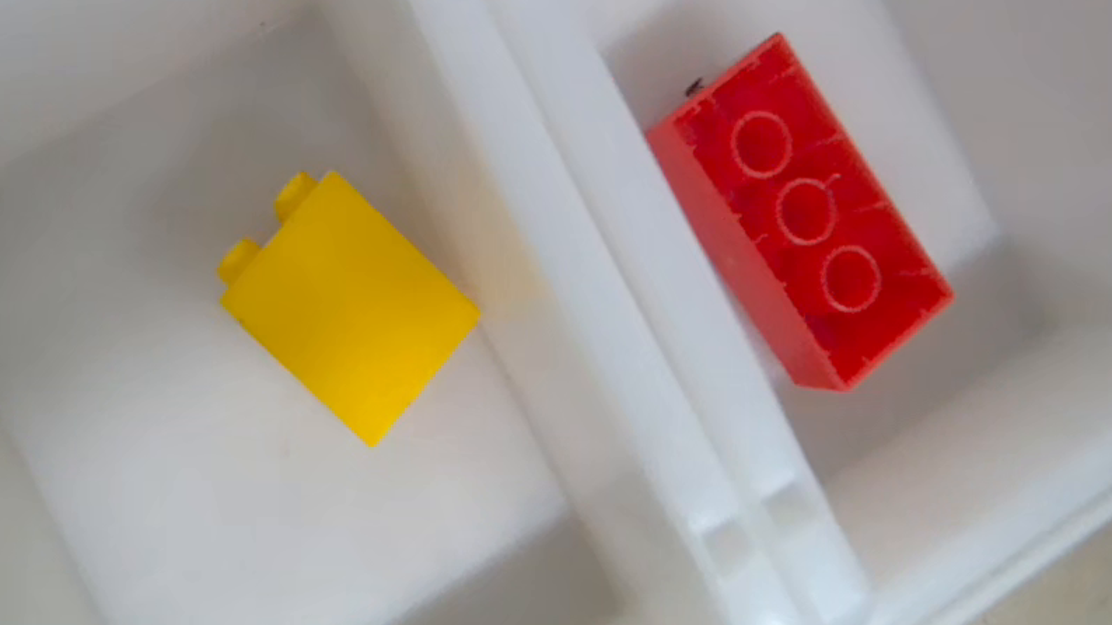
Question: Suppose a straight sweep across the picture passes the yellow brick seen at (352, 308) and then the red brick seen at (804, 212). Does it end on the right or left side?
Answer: Right.

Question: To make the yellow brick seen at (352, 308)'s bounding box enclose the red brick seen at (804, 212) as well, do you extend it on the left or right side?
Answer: Right.

